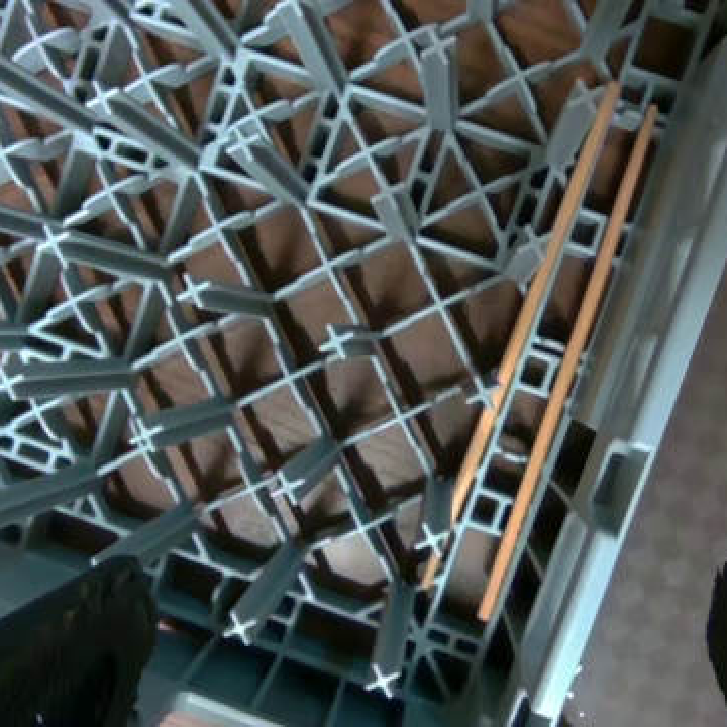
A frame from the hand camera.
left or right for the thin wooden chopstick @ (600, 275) Right.
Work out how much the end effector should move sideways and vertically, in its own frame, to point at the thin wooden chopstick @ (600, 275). Right 7.9 centimetres, down 2.1 centimetres.
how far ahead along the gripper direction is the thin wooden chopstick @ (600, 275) 21.1 centimetres.
